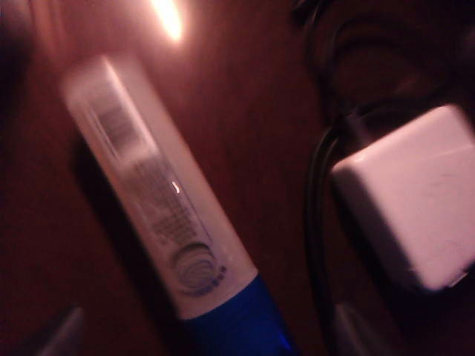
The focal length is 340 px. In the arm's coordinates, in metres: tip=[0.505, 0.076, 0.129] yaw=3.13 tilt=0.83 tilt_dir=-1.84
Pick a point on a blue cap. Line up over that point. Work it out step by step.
Blue cap: at (237, 320)
Where the gripper would land: (192, 295)
Gap right in the picture ~ 0.018 m
Gap up in the picture ~ -0.010 m
Picture right, in the arm's axes = (cos(yaw), sin(yaw)) = (cos(3.13), sin(3.13)) = (-1.000, 0.012)
Picture up, in the arm's axes = (-sin(yaw), cos(yaw)) = (-0.012, -1.000)
Move = gap right * picture right + gap up * picture up = 0.018 * (-1.000, 0.012) + (-0.010) * (-0.012, -1.000) = (-0.018, 0.010) m
Goal = tip + move = (0.505, 0.076) + (-0.018, 0.010) = (0.487, 0.086) m
Length of the move = sqrt((-0.018)**2 + 0.010**2) = 0.021 m
Lined up before moving (within 0.02 m)? 0.021 >= 0.02, so no
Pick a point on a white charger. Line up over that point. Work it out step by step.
White charger: at (408, 193)
Where the gripper would land: (192, 295)
Gap right in the picture ~ 0.107 m
Gap up in the picture ~ 0.049 m
Picture right, in the arm's axes = (cos(yaw), sin(yaw)) = (cos(3.13), sin(3.13)) = (-1.000, 0.012)
Picture up, in the arm's axes = (-sin(yaw), cos(yaw)) = (-0.012, -1.000)
Move = gap right * picture right + gap up * picture up = 0.107 * (-1.000, 0.012) + 0.049 * (-0.012, -1.000) = (-0.108, -0.048) m
Goal = tip + move = (0.505, 0.076) + (-0.108, -0.048) = (0.397, 0.028) m
Length of the move = sqrt((-0.108)**2 + (-0.048)**2) = 0.118 m
Lined up before moving (within 0.02 m)? 0.118 >= 0.02, so no
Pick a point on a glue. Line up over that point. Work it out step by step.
Glue: at (156, 201)
Where the gripper would land: (192, 295)
Gap right in the picture ~ -0.016 m
Gap up in the picture ~ 0.035 m
Picture right, in the arm's axes = (cos(yaw), sin(yaw)) = (cos(3.13), sin(3.13)) = (-1.000, 0.012)
Picture up, in the arm's axes = (-sin(yaw), cos(yaw)) = (-0.012, -1.000)
Move = gap right * picture right + gap up * picture up = -0.016 * (-1.000, 0.012) + 0.035 * (-0.012, -1.000) = (0.016, -0.035) m
Goal = tip + move = (0.505, 0.076) + (0.016, -0.035) = (0.521, 0.041) m
Length of the move = sqrt(0.016**2 + (-0.035)**2) = 0.038 m
Lined up before moving (within 0.02 m)? 0.038 >= 0.02, so no
